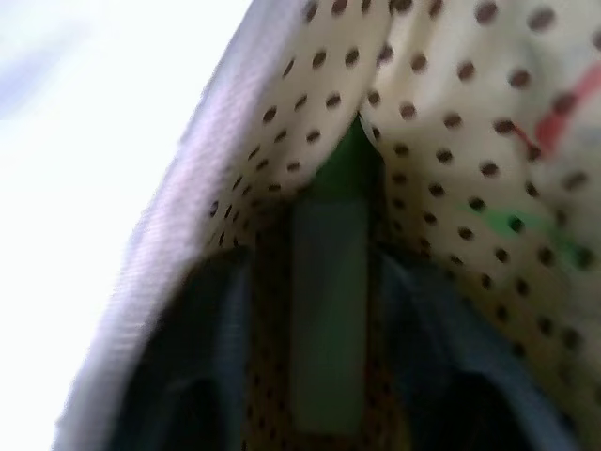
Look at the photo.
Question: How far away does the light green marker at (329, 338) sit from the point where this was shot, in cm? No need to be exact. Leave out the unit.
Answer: 10

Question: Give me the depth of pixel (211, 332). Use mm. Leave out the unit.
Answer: 60

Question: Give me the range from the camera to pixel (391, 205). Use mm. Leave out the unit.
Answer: 99

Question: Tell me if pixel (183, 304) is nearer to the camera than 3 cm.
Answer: No.

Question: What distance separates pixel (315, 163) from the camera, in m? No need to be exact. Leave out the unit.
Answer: 0.10

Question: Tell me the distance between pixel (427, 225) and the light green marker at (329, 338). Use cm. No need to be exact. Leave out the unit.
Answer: 4

